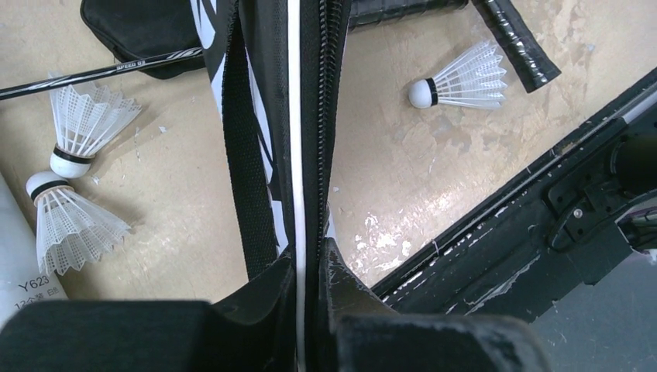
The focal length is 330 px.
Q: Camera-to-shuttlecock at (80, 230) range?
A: 23.5 cm
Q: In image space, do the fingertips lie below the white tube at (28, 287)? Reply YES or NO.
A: NO
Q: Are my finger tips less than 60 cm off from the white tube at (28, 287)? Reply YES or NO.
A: YES
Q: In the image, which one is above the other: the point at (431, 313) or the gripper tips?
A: The gripper tips
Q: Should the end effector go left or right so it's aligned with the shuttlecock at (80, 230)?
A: Left
